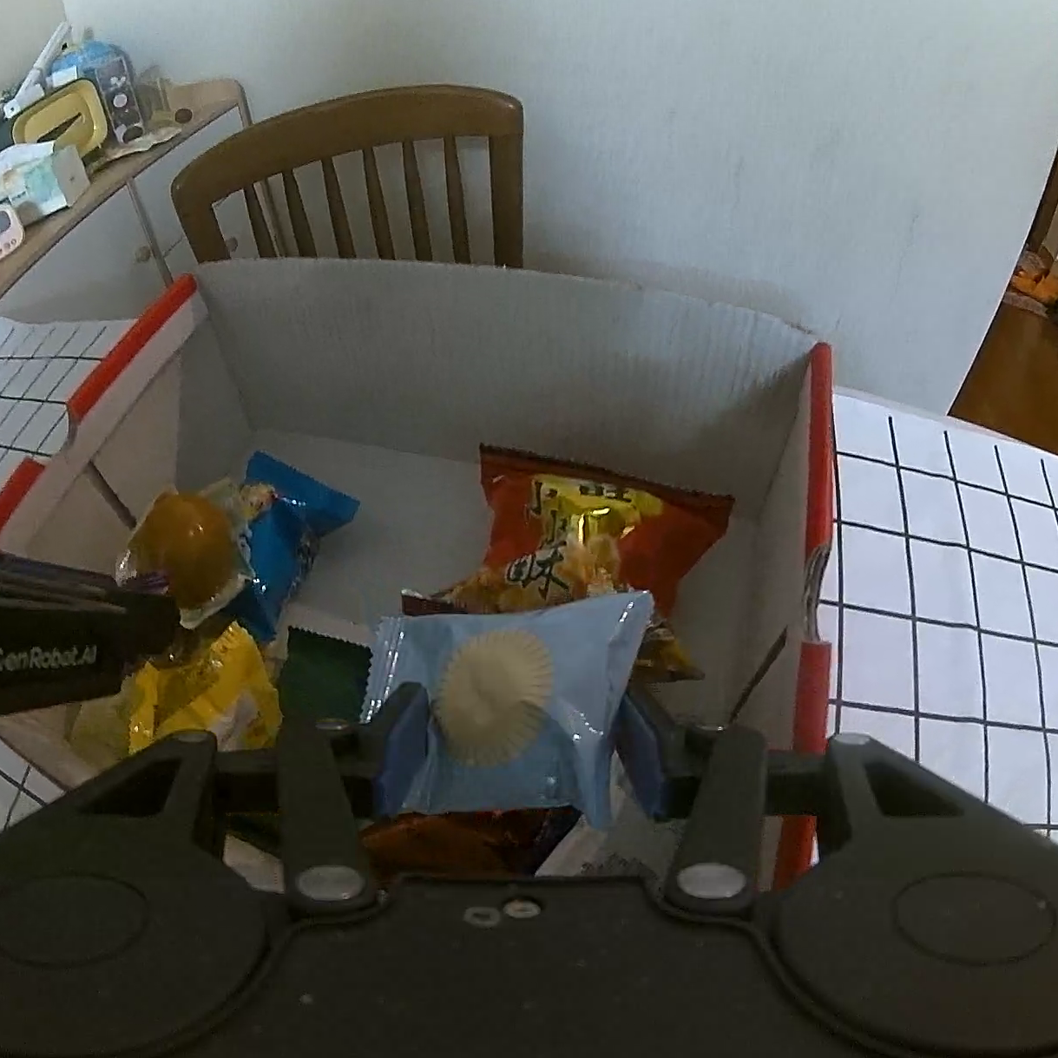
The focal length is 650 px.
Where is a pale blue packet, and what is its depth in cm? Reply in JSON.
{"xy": [592, 638], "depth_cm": 14.1}
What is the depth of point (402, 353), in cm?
26.9
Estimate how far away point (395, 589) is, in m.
0.28
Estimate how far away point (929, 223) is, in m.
0.77
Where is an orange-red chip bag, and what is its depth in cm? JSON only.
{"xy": [646, 532], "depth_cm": 23.1}
